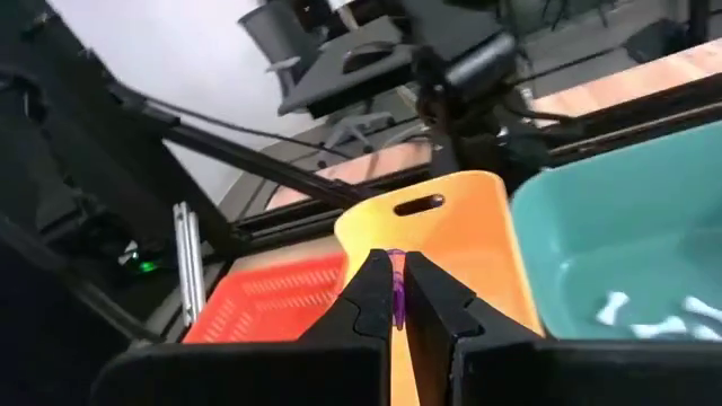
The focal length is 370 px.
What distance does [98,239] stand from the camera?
1.884 ft

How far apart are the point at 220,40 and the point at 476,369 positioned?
3.421 metres

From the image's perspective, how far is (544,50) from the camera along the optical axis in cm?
260.9

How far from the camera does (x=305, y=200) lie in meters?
0.521

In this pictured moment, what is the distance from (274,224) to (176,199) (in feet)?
0.427

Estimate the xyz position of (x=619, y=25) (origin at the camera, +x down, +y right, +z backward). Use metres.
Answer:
(-1.167, 1.654, -2.381)

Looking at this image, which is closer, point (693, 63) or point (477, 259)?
point (477, 259)

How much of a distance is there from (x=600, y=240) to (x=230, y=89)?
10.937ft

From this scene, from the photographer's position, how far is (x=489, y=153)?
1.200 ft

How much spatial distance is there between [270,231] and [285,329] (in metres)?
0.177

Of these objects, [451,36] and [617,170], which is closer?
[617,170]

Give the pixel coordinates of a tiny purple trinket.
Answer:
(396,298)

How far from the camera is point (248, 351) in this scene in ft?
0.114

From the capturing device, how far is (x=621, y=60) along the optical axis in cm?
204.6

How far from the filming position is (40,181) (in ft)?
1.903

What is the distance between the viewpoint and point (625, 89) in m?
0.424

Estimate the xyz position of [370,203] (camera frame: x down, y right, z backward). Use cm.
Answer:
(0.1, 0.2, -32.9)

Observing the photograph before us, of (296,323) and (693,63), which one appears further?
(693,63)
